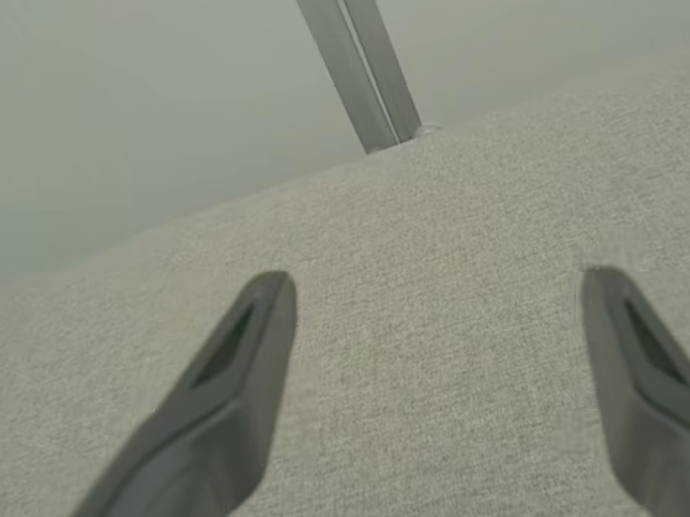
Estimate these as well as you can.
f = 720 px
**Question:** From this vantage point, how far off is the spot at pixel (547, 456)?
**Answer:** 23.8 cm

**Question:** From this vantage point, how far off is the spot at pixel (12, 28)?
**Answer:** 72.6 cm

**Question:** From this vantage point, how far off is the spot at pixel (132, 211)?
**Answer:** 83.3 cm

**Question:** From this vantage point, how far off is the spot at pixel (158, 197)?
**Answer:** 82.1 cm

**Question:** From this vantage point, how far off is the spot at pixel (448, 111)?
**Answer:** 75.1 cm

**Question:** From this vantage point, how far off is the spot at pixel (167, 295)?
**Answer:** 42.1 cm

